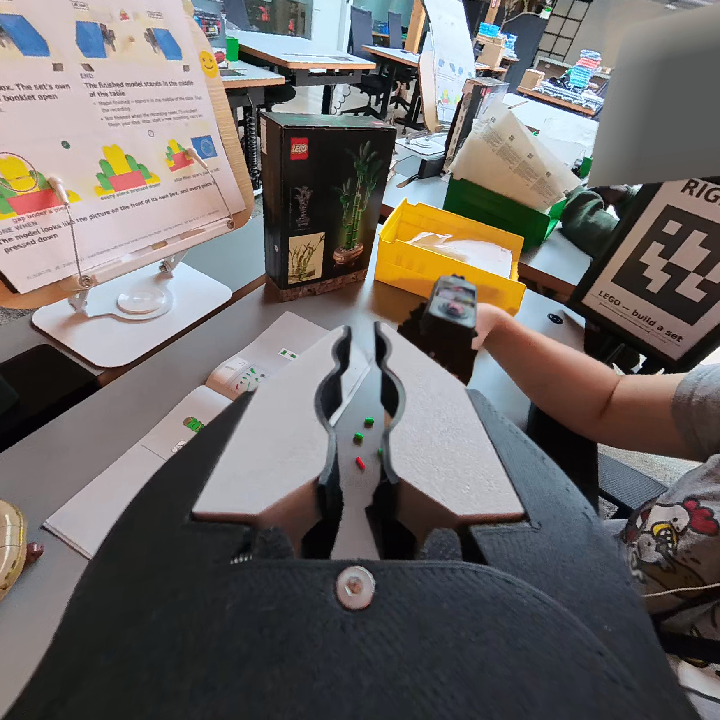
- The upright black cardboard box at (325, 201) — depth?
A. 49 cm
B. 205 cm
C. 101 cm
D. 24 cm
- A
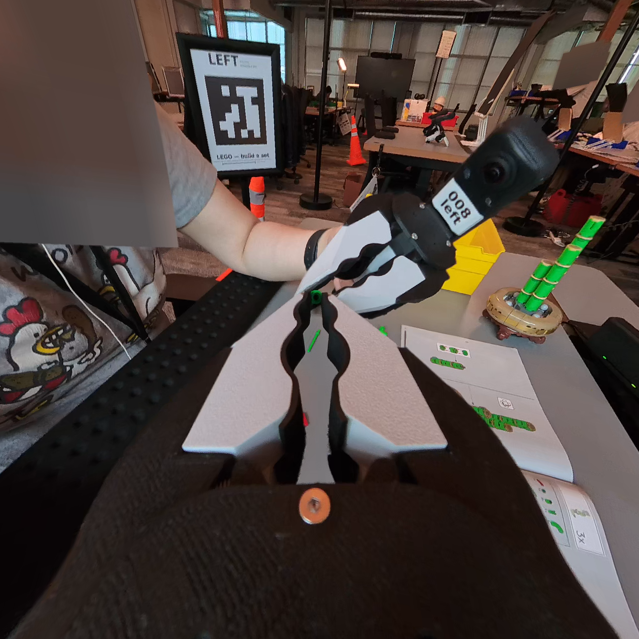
- The open booklet at (484, 387) — depth?
A. 18 cm
B. 36 cm
- B
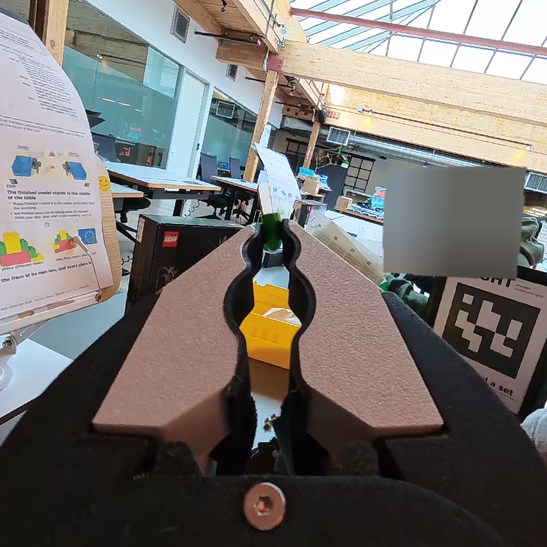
- The surface at (98, 409) — depth?
A. 18 cm
B. 11 cm
C. 7 cm
D. 30 cm
- C
